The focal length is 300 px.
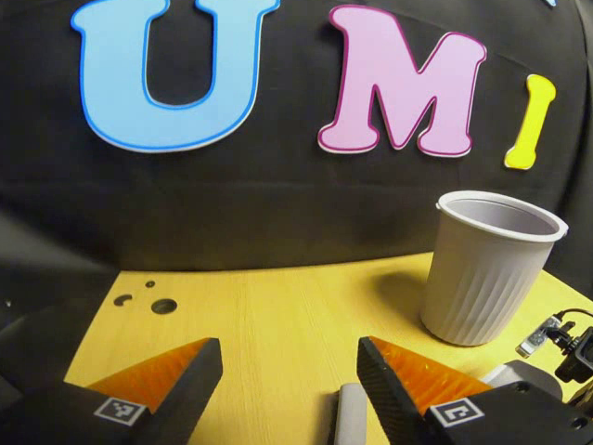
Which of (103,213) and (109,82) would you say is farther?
(103,213)

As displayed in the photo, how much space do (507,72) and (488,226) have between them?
445 millimetres

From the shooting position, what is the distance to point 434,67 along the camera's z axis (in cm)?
42.6

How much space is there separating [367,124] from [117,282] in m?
0.613

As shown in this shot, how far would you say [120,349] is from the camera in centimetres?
38.3

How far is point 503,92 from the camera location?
481mm

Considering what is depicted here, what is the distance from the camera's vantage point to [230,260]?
57.9 centimetres

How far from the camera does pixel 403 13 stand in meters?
0.362

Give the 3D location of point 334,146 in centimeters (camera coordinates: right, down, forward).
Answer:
(6.4, -14.3, 47.6)

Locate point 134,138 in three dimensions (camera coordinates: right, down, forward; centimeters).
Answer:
(-24.7, -14.1, 38.6)

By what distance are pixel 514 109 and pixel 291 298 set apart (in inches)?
27.50

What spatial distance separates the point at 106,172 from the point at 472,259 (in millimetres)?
588

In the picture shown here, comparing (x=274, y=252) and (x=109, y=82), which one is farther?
(x=274, y=252)

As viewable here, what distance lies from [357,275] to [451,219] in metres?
0.287

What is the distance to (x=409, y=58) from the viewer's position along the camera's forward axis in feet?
1.342

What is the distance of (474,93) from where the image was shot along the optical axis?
470mm

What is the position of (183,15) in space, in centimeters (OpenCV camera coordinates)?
(-16.2, -33.5, 30.4)

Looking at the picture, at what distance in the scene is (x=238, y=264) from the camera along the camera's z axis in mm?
588

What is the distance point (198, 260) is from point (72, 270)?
294 millimetres

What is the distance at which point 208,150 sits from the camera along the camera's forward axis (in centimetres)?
43.6
